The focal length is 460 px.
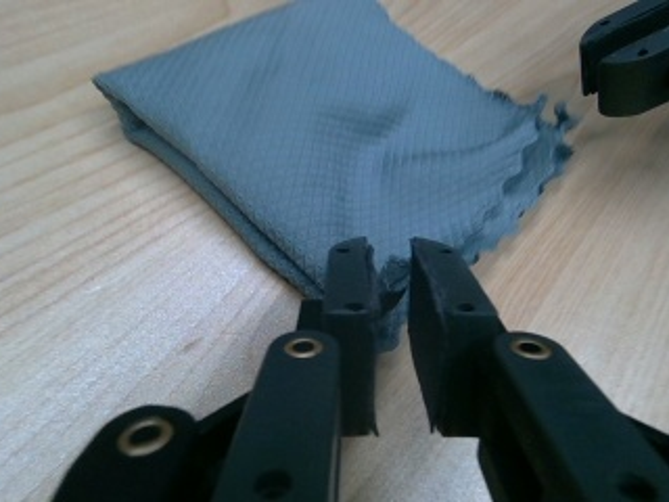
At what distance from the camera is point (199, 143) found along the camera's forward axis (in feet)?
0.40

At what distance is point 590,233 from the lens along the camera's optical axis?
0.509ft

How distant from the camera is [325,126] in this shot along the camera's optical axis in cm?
13.9

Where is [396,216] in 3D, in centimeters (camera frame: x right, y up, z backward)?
(1.7, 0.9, -12.3)

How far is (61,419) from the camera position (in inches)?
3.84

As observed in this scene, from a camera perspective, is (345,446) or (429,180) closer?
(345,446)

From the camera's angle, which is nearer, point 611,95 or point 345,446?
point 345,446

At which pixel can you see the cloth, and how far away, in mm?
[341,137], 138 mm

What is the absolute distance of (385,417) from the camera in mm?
109

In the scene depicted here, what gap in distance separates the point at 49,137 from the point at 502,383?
0.471 ft

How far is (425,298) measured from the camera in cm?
8.3

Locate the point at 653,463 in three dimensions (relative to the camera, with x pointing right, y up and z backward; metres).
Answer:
(0.033, -0.022, -0.046)

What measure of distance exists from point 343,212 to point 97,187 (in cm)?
7.2

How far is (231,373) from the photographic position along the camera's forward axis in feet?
0.36

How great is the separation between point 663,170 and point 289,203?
0.535ft

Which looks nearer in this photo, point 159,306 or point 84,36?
point 159,306

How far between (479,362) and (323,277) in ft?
0.15

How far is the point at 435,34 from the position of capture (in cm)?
20.9
